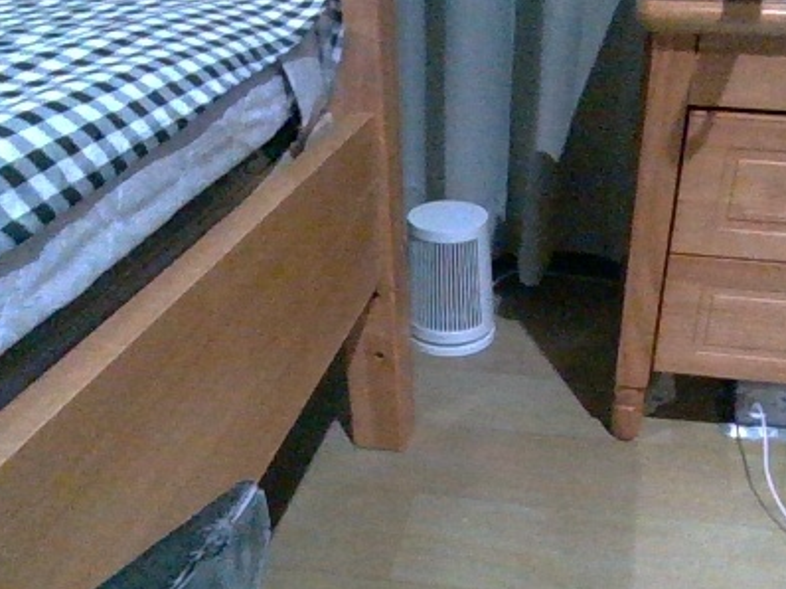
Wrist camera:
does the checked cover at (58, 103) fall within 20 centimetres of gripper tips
No

